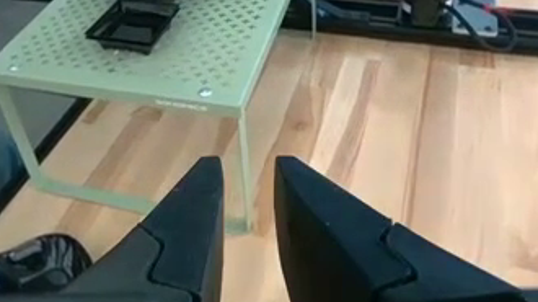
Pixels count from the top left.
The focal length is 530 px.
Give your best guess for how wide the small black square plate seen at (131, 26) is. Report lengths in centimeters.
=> 6.4 cm.
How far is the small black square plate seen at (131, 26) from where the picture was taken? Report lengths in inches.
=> 17.7 in.
